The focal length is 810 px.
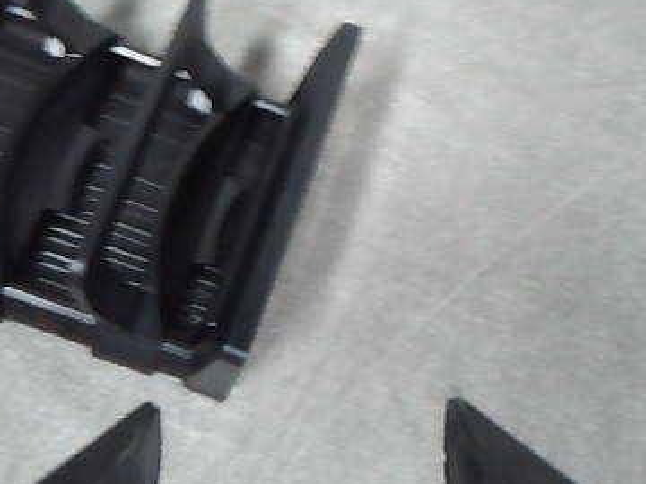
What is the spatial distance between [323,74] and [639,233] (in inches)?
6.67

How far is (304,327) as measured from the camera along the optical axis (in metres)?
0.307

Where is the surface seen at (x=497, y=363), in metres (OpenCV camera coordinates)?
(0.068, 0.047, 0.318)

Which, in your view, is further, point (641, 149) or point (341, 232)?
point (641, 149)

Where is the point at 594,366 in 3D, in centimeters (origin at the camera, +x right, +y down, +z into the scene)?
(10.7, 4.9, 32.5)

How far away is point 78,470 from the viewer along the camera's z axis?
0.098m

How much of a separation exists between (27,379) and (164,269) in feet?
0.202

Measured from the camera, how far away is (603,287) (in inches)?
13.25

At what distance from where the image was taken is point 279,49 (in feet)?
1.122

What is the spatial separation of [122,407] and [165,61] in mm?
123

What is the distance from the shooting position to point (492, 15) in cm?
36.9

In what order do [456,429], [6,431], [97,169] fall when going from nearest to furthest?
[456,429] → [6,431] → [97,169]

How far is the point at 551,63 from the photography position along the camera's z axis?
367 millimetres

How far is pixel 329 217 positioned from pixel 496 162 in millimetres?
78

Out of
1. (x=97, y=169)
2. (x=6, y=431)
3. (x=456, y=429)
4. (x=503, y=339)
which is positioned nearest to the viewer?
(x=456, y=429)

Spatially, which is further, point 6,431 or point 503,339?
point 503,339

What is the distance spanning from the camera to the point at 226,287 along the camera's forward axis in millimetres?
256

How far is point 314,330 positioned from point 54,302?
9.6 centimetres

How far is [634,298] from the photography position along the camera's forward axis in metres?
0.338

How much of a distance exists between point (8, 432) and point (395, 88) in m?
0.204

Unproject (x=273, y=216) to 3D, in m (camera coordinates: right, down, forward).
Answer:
(-0.014, -0.008, 0.236)

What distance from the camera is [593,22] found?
37.8cm
